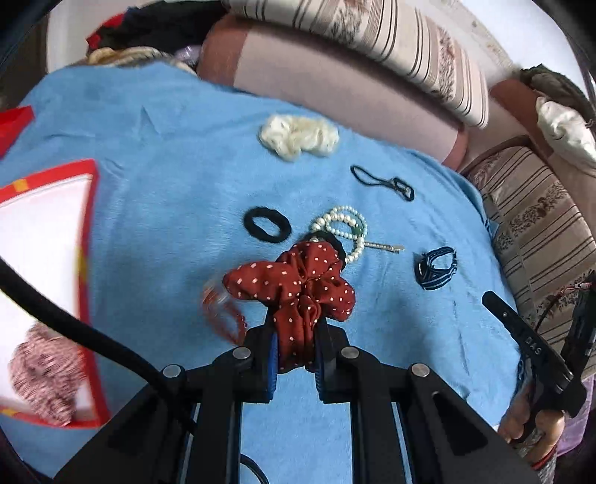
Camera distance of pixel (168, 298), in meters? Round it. 0.17 meters.
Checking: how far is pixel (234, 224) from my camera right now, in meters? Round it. 0.23 meters.
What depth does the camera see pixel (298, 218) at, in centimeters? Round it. 26 centimeters.
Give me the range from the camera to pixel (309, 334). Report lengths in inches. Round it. 4 inches.
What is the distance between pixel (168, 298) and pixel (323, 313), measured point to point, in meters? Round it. 0.14 meters.
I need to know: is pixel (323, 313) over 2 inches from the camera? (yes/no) Yes.
